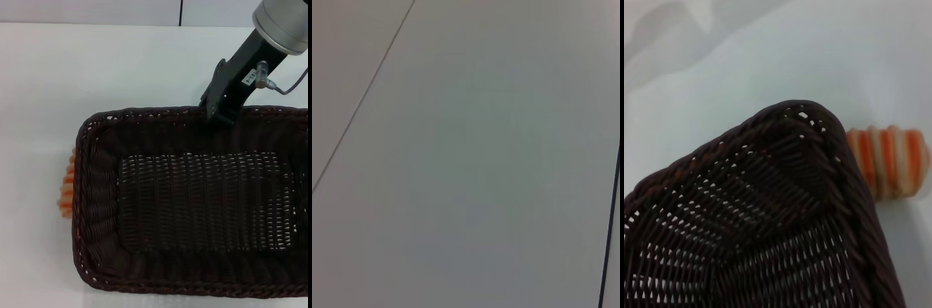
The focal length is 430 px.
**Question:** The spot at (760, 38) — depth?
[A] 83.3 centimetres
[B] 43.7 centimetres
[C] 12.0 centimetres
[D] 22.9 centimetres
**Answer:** B

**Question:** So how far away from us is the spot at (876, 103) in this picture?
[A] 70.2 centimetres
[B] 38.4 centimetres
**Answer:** B

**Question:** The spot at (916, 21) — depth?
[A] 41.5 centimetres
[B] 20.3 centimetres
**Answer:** A

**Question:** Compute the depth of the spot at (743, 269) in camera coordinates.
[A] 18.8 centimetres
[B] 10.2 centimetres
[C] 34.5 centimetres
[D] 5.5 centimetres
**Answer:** C

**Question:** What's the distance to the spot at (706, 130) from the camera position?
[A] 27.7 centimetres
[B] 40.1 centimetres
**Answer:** B

